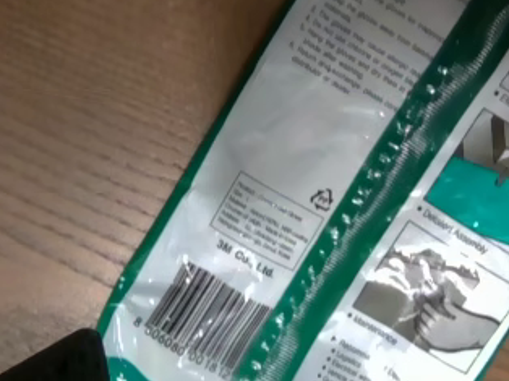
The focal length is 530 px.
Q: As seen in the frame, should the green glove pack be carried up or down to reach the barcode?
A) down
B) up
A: A
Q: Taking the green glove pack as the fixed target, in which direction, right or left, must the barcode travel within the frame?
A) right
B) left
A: A
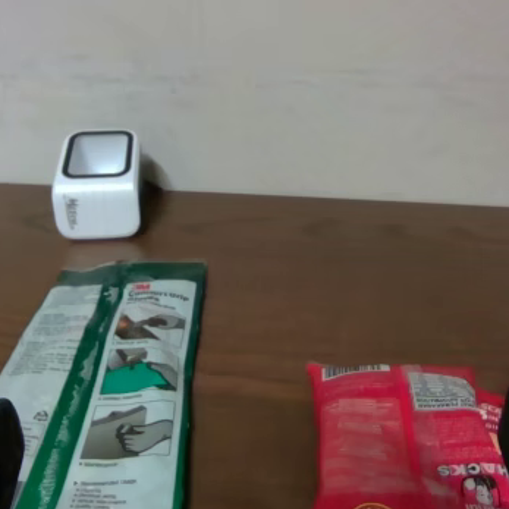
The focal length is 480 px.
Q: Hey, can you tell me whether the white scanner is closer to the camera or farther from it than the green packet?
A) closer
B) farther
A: B
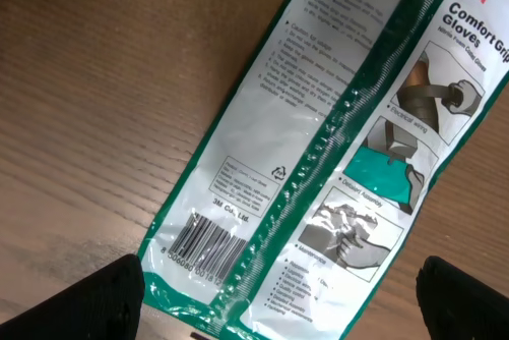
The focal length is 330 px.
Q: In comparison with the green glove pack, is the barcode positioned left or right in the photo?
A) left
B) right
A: A
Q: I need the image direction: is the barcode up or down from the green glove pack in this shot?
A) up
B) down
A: B
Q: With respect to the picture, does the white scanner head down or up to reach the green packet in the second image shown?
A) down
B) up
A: A
